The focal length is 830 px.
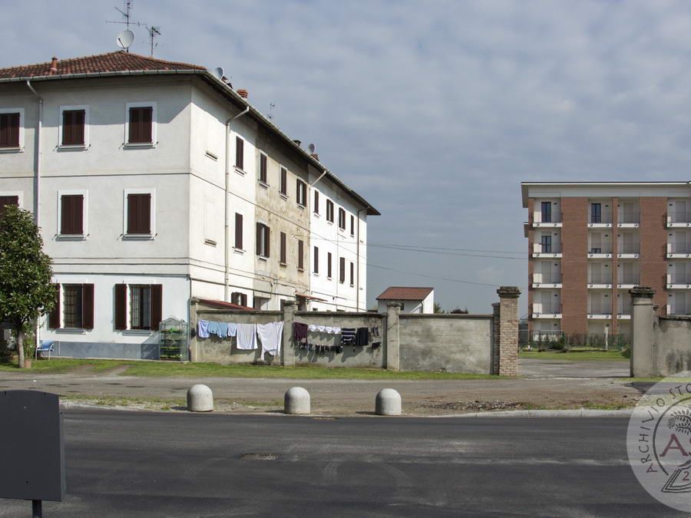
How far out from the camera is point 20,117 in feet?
104

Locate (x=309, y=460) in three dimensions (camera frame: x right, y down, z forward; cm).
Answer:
(-44, 242, 993)

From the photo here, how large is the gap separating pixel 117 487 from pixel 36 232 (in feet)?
70.1

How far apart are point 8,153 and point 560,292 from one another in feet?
177

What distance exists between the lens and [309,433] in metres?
12.5

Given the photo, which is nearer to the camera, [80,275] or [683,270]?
[80,275]

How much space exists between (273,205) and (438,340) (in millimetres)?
14065

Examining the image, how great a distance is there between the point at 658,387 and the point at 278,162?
22.8m

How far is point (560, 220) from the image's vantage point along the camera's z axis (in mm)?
74173

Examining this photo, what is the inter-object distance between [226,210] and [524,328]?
4539cm

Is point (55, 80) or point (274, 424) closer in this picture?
point (274, 424)

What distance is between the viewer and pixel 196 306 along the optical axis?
30.0m

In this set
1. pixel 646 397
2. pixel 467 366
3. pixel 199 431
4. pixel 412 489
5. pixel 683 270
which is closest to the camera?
pixel 412 489

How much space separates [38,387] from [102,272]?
10189 millimetres

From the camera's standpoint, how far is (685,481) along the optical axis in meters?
8.81

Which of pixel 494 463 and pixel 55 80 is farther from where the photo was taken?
pixel 55 80

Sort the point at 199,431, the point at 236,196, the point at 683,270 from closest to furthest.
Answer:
the point at 199,431, the point at 236,196, the point at 683,270

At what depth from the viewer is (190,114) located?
30.2 metres

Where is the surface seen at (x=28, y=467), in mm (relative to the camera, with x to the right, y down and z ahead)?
(-1991, 1310, 5121)

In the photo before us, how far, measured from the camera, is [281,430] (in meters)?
12.9

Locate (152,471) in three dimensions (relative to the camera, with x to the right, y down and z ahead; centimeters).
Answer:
(-214, 236, 910)

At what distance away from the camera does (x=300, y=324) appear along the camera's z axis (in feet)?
96.0

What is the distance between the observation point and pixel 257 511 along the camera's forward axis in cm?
737
